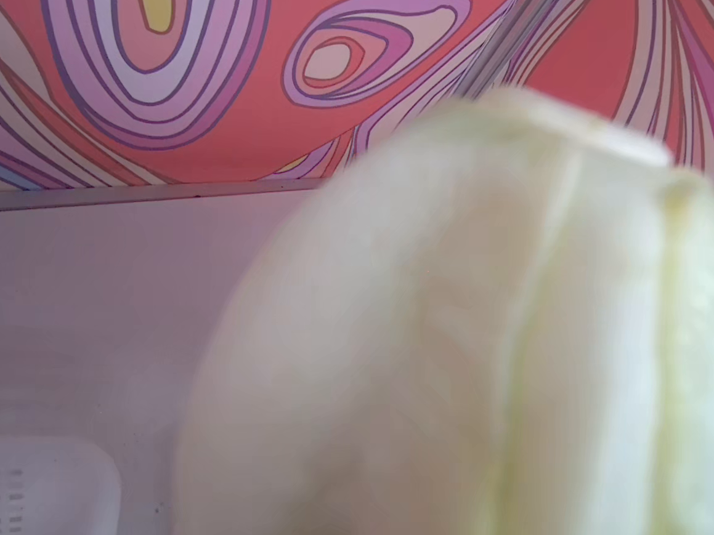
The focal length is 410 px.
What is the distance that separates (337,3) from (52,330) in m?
0.422

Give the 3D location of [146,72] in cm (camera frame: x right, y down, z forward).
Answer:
(-21.0, -18.6, 44.9)

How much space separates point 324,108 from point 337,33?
104 mm

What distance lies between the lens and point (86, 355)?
412mm

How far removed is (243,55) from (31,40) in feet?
0.591

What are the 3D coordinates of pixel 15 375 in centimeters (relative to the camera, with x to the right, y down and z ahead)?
(-27.5, 8.2, 38.3)

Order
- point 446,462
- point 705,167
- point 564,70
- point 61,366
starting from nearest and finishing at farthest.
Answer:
point 446,462 < point 61,366 < point 705,167 < point 564,70

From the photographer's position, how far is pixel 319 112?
0.595m

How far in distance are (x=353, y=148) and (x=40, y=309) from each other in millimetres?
451

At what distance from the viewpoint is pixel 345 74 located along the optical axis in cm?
56.0

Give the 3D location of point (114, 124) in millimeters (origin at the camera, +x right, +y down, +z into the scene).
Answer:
(-254, -144, 478)

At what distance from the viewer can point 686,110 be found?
0.445 meters

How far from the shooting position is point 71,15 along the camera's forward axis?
38.3cm

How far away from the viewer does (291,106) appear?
56.2 cm

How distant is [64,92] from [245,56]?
17.2 cm

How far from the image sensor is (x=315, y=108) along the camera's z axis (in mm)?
584

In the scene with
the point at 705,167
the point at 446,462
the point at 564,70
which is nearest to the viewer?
the point at 446,462

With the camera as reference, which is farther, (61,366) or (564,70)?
(564,70)

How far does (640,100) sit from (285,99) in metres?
0.462

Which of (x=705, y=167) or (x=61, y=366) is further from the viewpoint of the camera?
(x=705, y=167)

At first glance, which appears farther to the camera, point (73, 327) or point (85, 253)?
point (85, 253)

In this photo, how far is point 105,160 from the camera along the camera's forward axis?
1.666ft

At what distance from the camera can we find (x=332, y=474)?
0.073 meters
